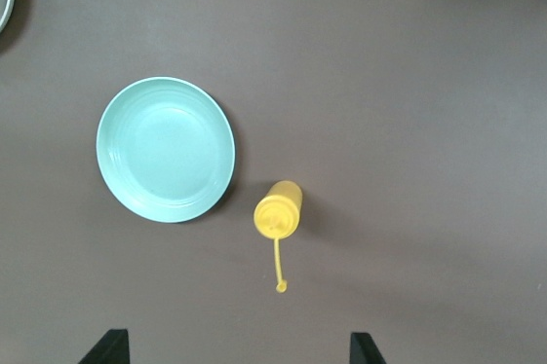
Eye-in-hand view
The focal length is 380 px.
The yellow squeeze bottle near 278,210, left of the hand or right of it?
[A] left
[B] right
[B]
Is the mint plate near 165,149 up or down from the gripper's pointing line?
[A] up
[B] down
[A]
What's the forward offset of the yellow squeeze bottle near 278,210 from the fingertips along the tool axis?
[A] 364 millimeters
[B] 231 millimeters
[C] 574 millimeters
[B]
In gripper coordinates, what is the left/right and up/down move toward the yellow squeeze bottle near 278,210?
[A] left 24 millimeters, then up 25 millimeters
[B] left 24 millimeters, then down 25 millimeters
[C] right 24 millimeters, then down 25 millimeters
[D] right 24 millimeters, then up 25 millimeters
[D]
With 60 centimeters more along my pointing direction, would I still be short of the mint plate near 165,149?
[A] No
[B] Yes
[A]
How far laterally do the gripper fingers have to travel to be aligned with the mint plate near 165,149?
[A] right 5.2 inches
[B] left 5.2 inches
[B]
